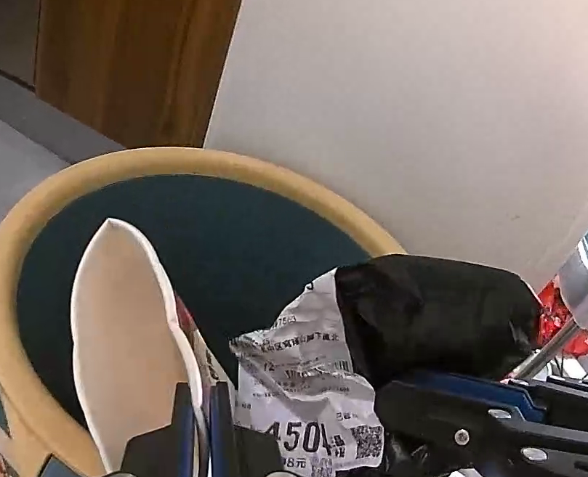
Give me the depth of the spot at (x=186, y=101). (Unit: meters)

0.510 meters

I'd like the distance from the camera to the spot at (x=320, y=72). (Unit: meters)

0.317 meters

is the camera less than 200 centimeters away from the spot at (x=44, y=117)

yes

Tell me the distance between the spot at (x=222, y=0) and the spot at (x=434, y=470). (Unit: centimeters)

46.3 centimeters

